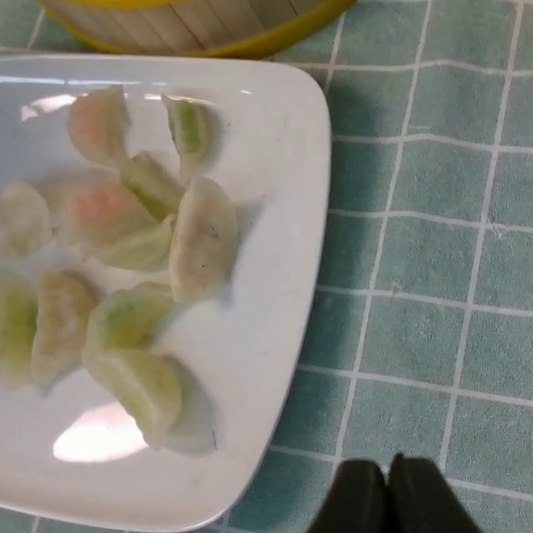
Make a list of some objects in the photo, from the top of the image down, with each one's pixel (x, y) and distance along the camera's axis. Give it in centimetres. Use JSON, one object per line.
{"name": "dumpling", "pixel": [98, 120], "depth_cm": 45.8}
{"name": "dumpling", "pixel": [189, 124], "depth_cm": 44.5}
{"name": "dumpling", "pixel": [58, 188], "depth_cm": 45.9}
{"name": "dumpling", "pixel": [160, 195], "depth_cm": 43.6}
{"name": "dumpling", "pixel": [98, 213], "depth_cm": 41.8}
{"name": "dumpling", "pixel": [145, 247], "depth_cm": 42.4}
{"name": "dumpling", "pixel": [203, 253], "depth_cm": 41.4}
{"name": "dumpling", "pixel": [66, 304], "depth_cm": 42.8}
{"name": "dumpling", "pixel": [129, 318], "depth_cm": 41.8}
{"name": "dumpling", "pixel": [146, 386], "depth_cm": 39.7}

